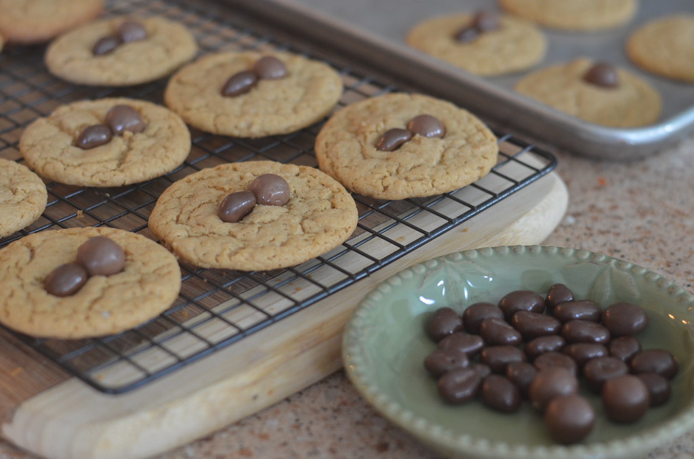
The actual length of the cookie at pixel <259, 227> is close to 83 mm.
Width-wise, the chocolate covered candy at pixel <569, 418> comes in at 17 mm.
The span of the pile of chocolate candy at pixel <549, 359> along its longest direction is 89 mm.
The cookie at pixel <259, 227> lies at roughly 475 mm from the camera.
